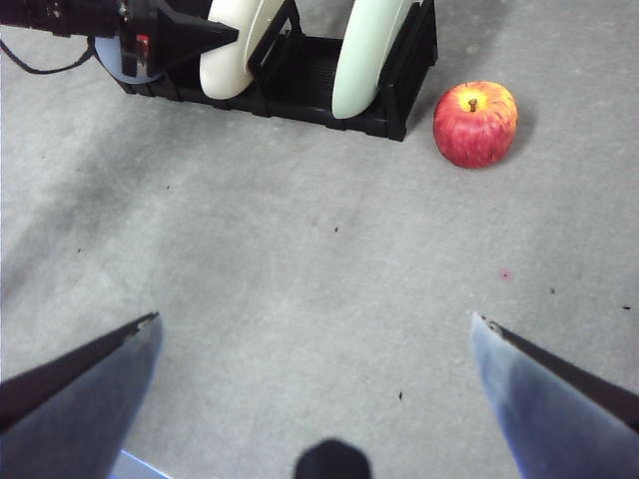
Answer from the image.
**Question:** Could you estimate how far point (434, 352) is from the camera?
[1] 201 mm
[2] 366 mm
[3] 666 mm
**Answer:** 2

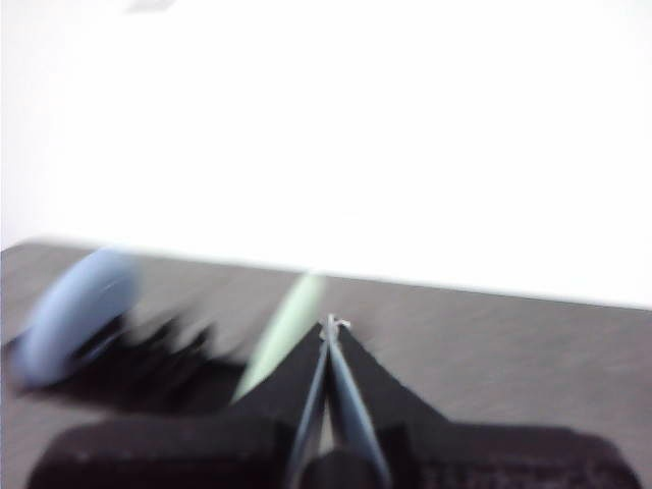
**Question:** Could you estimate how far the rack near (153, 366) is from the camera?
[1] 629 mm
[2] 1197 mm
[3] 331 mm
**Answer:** 1

